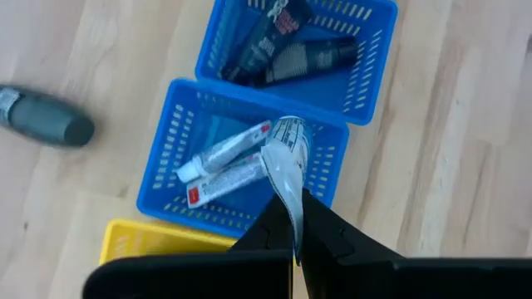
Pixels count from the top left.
> Is the dark deodorant bottle seen at (309, 58) more than 2cm wide, edge to edge?
Yes.
> Roughly how long would you say the dark deodorant bottle seen at (309, 58) is? Report lengths in cm.
9cm.
